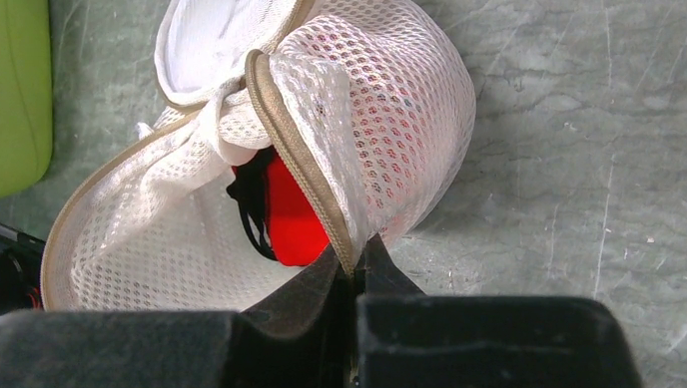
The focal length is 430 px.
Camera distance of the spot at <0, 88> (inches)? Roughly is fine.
around 15 in
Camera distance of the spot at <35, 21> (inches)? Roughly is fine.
around 15 in
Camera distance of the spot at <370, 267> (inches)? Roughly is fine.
around 4 in
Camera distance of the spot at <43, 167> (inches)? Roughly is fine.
around 17 in
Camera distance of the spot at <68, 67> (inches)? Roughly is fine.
around 16 in
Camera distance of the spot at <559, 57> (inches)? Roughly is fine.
around 8 in
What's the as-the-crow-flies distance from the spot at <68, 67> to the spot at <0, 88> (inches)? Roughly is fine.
around 2 in
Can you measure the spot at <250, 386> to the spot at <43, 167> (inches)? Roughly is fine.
around 19 in
